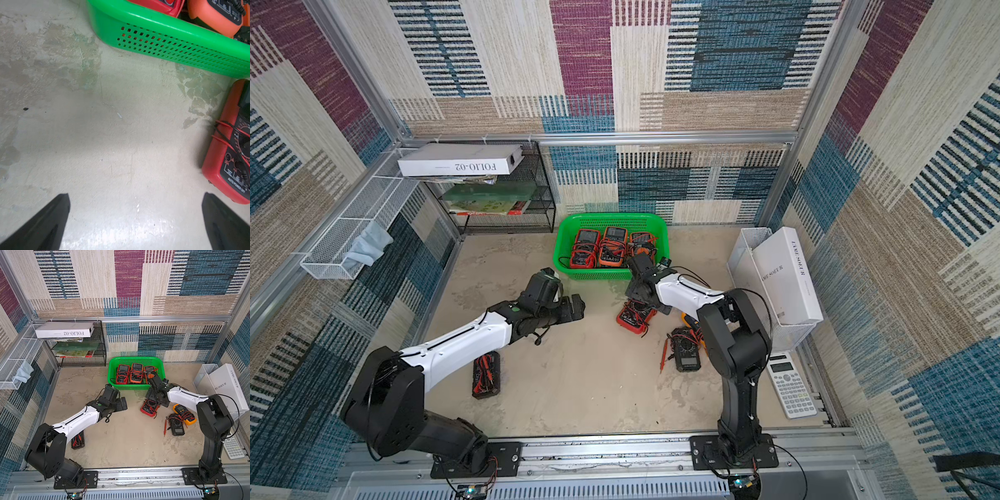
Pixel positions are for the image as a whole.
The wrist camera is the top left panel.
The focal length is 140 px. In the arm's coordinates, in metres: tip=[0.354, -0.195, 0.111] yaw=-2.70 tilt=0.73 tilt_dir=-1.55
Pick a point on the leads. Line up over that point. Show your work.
Leads: pixel (232, 147)
Where the gripper would land: (112, 177)
Offset right in the picture ≈ 0.171 m
Offset up in the picture ≈ 0.036 m
Picture right, in the arm's axes = (cos(yaw), sin(yaw)) = (cos(-2.70), sin(-2.70)) = (-0.904, -0.427)
Picture up, in the arm's axes = (-sin(yaw), cos(yaw)) = (0.427, -0.904)
Move = offset right × picture right + offset up × picture up = 0.171 × (-0.904, -0.427) + 0.036 × (0.427, -0.904) = (-0.139, -0.106) m
New position = tip + move = (0.354, -0.195) + (-0.139, -0.106) = (0.215, -0.301) m
Length of the move = √((-0.139)² + (-0.106)²) = 0.175 m
Already lined up (within 0.02 m)? 0.175 ≥ 0.02, so no
